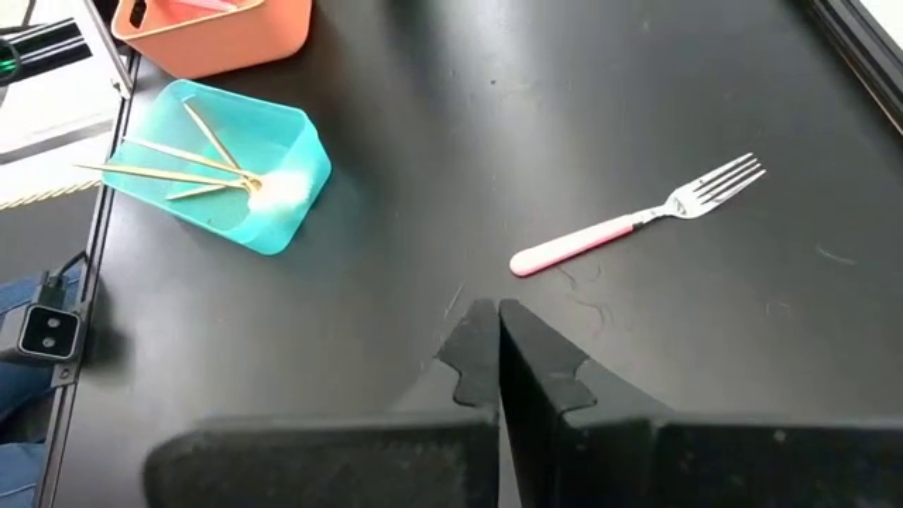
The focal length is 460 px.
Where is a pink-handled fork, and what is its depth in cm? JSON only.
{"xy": [635, 223], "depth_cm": 35.6}
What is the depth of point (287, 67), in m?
0.531
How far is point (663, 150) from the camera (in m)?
0.381
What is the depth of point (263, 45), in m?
0.506
